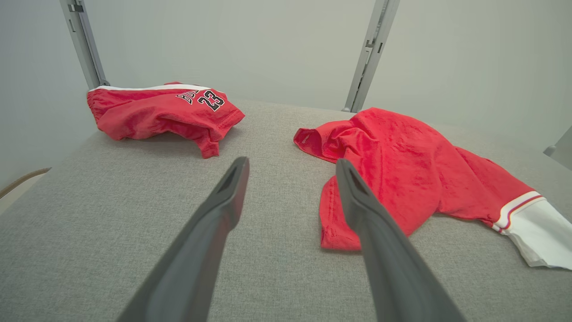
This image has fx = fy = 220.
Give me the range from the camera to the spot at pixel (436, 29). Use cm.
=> 72.6cm
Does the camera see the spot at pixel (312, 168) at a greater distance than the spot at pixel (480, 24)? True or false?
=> false
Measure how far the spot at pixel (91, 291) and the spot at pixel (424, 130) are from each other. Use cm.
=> 48.2cm
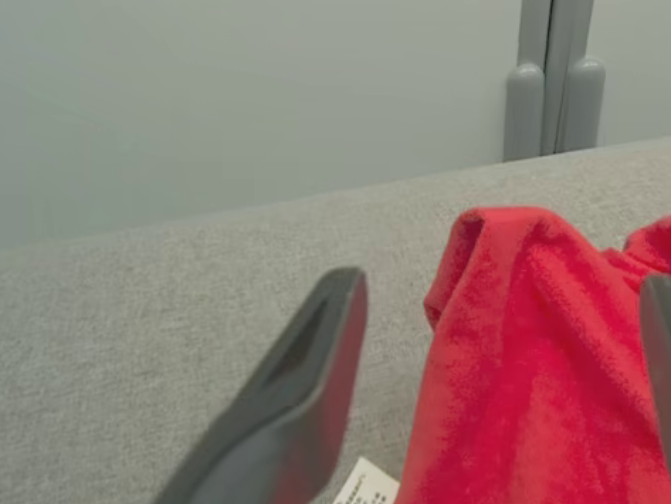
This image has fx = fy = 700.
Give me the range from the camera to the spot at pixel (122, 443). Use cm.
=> 25.4cm
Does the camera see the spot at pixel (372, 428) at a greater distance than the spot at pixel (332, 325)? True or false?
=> true
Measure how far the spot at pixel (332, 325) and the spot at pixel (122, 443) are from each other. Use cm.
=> 18.5cm
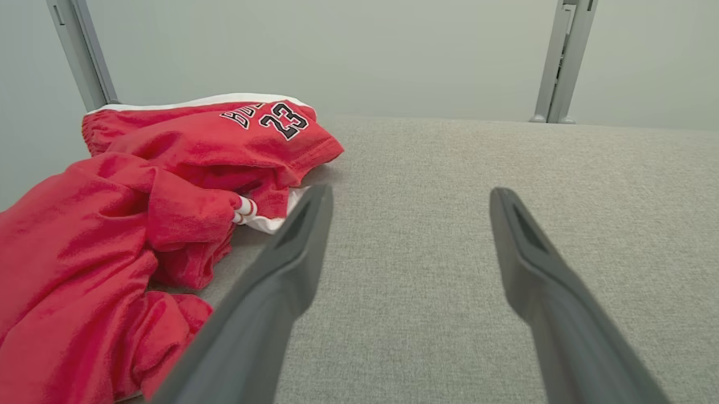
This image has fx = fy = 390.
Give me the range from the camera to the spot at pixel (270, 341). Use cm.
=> 7.3cm
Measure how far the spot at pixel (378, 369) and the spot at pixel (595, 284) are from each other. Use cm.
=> 16.1cm
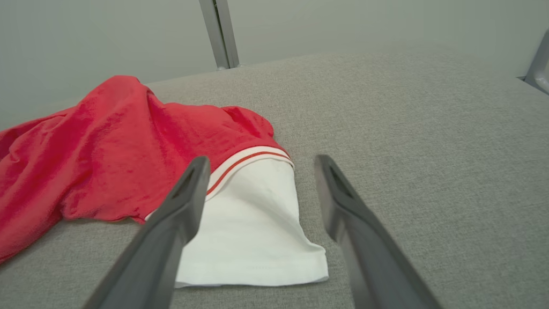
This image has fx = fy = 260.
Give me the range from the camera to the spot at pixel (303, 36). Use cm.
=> 78.0cm
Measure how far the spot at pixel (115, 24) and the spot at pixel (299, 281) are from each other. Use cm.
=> 83.4cm
